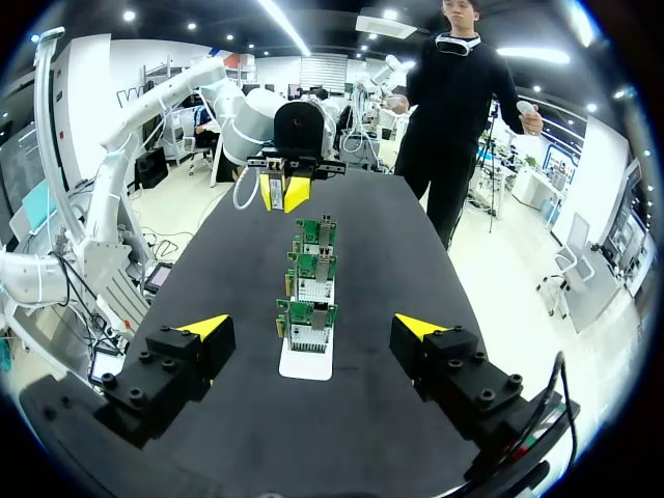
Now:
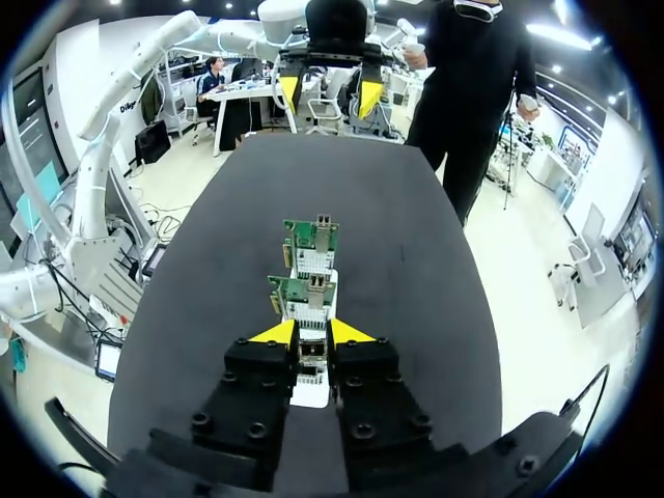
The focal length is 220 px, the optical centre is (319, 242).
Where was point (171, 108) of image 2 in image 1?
[171, 136]
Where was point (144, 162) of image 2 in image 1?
[142, 186]
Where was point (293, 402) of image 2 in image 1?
[302, 376]
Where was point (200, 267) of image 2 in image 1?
[215, 268]
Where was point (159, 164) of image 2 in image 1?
[156, 190]
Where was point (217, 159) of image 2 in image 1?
[213, 189]
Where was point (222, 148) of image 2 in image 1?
[219, 179]
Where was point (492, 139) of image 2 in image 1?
[470, 160]
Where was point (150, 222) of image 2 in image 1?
[149, 244]
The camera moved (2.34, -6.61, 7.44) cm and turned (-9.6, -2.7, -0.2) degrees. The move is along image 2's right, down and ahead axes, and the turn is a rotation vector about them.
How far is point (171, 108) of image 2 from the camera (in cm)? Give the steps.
Same point in image 1: (171, 136)
Lens distortion: too large to triangulate
Depth ≈ 243.6 cm
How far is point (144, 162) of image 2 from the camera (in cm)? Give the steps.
Same point in image 1: (142, 186)
Lens distortion: too large to triangulate
Depth ≈ 229.2 cm
